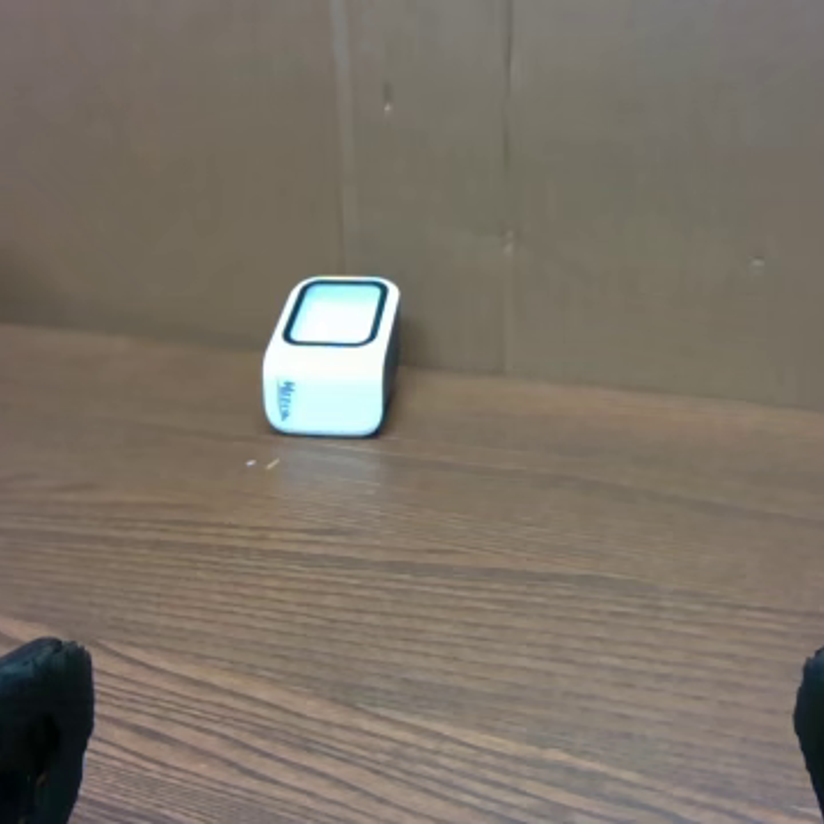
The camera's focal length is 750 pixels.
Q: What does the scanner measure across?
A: About 9.5 centimetres.
